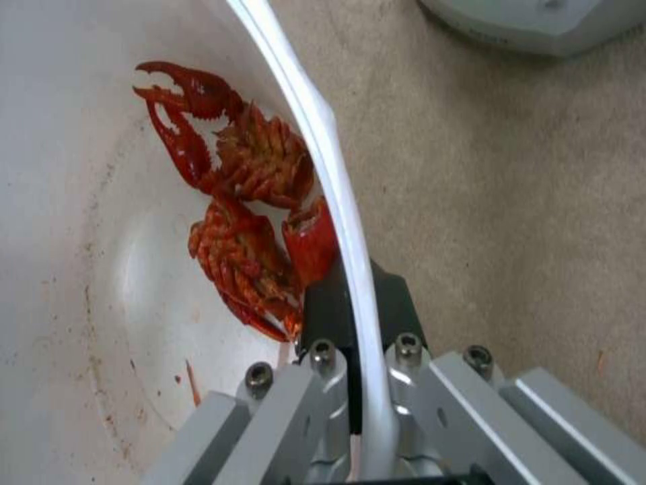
I need to know which is nearer the camera, pixel (416, 148) or pixel (546, 170). Return JSON. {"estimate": "pixel (546, 170)"}
I need to know which is nearer the camera, pixel (165, 287) or pixel (205, 60). Return JSON. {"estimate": "pixel (205, 60)"}
I need to know which is nearer the camera, pixel (44, 85) or pixel (86, 223). Return JSON. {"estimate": "pixel (44, 85)"}
